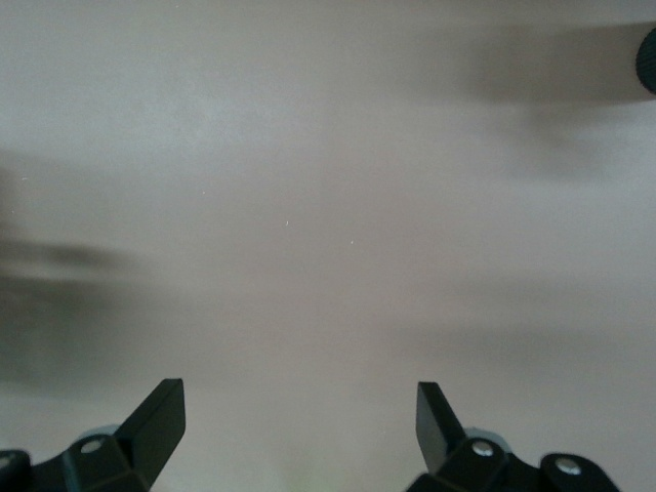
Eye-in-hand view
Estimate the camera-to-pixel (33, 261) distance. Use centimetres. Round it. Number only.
62

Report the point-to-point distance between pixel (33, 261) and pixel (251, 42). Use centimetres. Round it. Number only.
48

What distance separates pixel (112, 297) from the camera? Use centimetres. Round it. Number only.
62

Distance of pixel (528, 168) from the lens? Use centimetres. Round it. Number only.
54

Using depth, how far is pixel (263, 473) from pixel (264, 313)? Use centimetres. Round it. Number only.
28

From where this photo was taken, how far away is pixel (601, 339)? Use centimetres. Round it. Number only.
58

